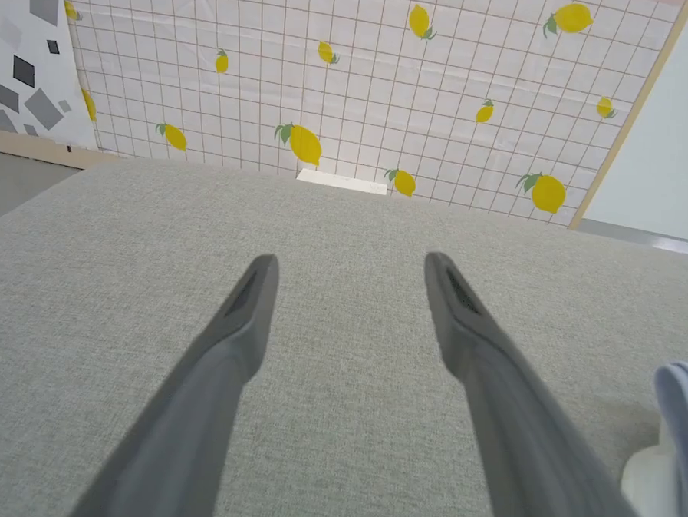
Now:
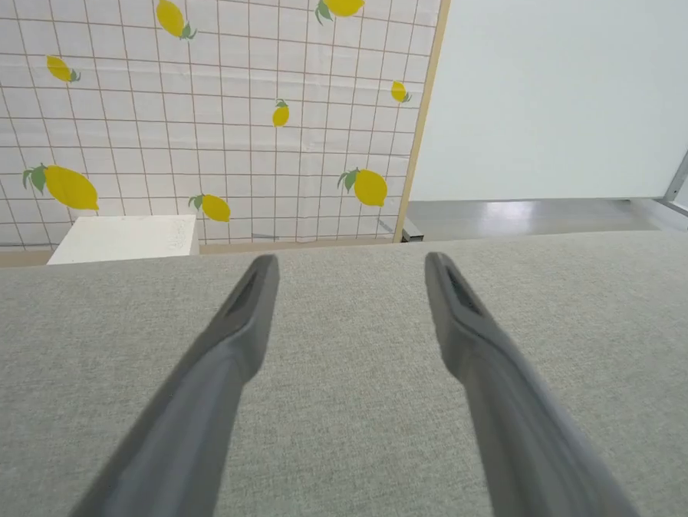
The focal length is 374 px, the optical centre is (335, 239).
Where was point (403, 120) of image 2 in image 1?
[601, 136]
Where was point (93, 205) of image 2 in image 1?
[315, 161]
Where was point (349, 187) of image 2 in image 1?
[527, 188]
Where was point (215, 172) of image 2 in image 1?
[414, 153]
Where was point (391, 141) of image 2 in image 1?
[583, 153]
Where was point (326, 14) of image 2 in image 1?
[553, 29]
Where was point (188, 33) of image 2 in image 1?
[429, 35]
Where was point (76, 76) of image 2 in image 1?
[335, 59]
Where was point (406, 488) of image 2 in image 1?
[608, 349]
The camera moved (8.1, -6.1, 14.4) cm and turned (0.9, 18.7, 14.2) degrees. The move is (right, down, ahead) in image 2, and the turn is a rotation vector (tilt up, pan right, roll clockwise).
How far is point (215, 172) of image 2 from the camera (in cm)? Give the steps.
Match in image 1: (414, 153)
Lens distortion: small
With the camera's turn undone = (414, 153) rotated by (-0.9, -18.7, -14.2) degrees = (269, 158)
Parallax in x = 269 - 215 = 54 px
Pixels from centre = 269 - 335 = -66 px
Depth = (focal length * move right - pixels from centre * move ahead) / parallax = (374 * 8.1 - (-66) * 14.4) / 54 = (3029.4 - (-950.4)) / 54 = 3979.8 / 54 = 73.7 cm
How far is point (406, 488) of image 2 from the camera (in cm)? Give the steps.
Match in image 1: (608, 349)
Lens distortion: small
With the camera's turn undone = (608, 349) rotated by (-0.9, -18.7, -14.2) degrees = (469, 291)
Parallax in y = 291 - 488 = -197 px
Pixels from centre = 291 - 239 = 52 px
Depth = (focal length * move down - pixels from centre * move ahead) / parallax = (374 * (-6.1) - 52 * 14.4) / (-197) = (-2281.4 - 748.8) / (-197) = -3030.2 / (-197) = 15.4 cm
